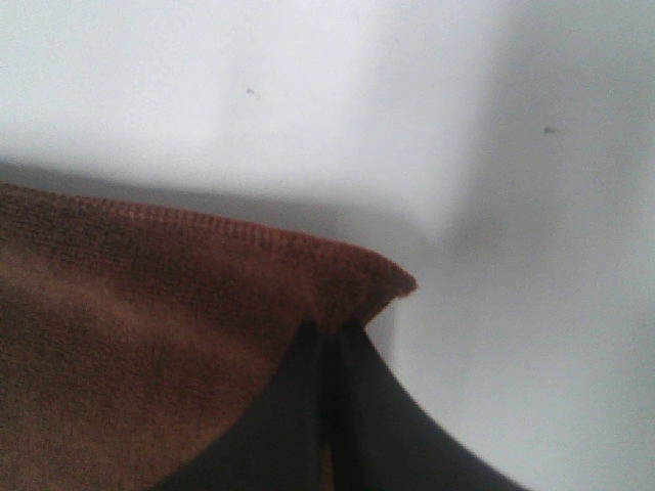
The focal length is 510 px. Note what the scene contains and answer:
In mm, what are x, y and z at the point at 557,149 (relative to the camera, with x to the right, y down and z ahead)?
(66, -22, 148)

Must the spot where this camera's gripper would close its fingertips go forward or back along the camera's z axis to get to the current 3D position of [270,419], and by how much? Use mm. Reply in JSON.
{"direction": "back", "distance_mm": 43}

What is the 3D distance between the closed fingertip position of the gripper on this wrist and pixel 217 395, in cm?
4.3

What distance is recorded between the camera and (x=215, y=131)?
149 millimetres

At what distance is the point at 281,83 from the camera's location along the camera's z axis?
146 millimetres

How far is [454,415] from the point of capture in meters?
0.161

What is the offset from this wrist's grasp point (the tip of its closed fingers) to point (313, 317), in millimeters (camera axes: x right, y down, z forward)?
(-4, -7, 16)

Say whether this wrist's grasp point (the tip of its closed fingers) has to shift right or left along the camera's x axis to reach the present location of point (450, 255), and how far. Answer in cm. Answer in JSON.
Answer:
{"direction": "right", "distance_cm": 3.7}

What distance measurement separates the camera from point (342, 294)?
5.36 inches

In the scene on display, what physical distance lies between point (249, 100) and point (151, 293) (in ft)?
0.199

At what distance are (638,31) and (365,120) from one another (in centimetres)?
7.8

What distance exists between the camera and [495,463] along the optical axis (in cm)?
16.3

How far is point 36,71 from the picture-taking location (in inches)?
5.78

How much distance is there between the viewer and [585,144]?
0.485ft

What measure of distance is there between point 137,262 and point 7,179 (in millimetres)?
49

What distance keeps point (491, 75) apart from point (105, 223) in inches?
4.52

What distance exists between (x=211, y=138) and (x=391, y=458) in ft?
0.354

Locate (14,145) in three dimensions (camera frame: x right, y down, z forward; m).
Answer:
(-0.091, -0.024, 0.150)

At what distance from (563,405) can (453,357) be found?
0.037 metres

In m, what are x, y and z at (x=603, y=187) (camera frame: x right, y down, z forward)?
(0.080, -0.012, 0.150)

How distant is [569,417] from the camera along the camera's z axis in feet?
0.526

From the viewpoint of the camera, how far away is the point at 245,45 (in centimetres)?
14.5
